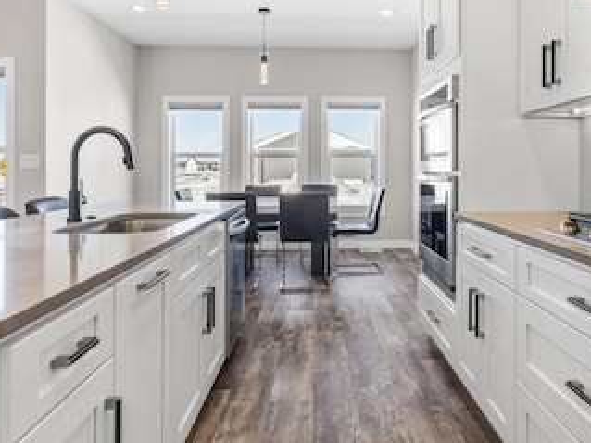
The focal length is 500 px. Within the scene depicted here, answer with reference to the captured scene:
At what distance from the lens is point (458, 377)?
7.76 ft

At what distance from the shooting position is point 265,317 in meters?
3.70

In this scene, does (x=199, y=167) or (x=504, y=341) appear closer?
(x=504, y=341)

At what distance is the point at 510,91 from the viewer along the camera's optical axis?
7.49 feet

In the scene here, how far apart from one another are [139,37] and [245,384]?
5.16 m

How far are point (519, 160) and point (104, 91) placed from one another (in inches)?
192

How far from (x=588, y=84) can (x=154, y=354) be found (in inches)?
68.8

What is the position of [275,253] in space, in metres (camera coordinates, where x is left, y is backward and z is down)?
(0.24, -6.74, 0.41)

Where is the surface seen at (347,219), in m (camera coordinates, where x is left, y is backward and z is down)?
(-0.75, -6.92, -0.04)

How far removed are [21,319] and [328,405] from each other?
1767 mm

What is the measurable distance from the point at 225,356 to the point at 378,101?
4.82m

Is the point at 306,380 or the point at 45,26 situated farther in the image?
the point at 45,26

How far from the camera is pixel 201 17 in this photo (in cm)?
543

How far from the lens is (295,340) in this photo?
319 cm

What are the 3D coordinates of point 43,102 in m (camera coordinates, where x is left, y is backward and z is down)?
(2.23, -4.62, -1.07)

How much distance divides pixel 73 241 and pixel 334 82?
18.6 feet

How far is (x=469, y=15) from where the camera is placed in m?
2.29

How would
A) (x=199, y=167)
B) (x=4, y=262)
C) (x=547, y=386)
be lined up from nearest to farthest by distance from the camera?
(x=4, y=262)
(x=547, y=386)
(x=199, y=167)

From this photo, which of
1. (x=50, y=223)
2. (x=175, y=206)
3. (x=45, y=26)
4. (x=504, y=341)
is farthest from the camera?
(x=45, y=26)

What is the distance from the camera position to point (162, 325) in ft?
5.04

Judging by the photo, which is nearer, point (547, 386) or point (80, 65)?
point (547, 386)

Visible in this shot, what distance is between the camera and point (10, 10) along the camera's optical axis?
4.54 metres

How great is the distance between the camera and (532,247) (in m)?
1.51
